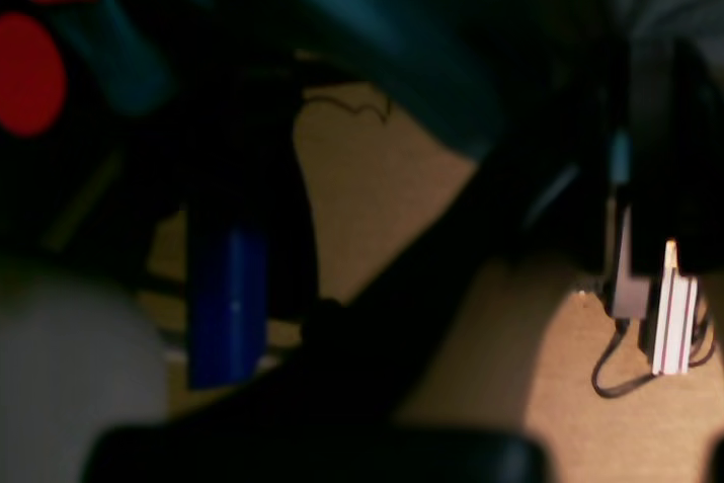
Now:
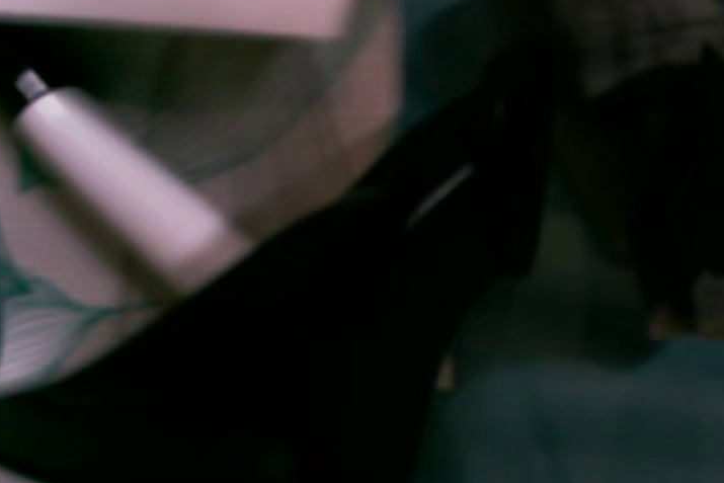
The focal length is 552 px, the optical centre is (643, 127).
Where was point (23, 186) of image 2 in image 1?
out of view
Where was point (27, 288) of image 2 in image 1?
out of view
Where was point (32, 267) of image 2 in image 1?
out of view
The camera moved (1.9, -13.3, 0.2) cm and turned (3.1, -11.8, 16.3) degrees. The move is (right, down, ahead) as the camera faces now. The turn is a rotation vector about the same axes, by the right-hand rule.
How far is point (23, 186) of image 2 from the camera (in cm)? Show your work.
Same point in image 1: out of view, so can't triangulate
Depth by eye ≈ 14.5 cm
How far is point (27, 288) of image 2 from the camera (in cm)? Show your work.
Same point in image 1: out of view, so can't triangulate
Depth by eye ≈ 14.3 cm
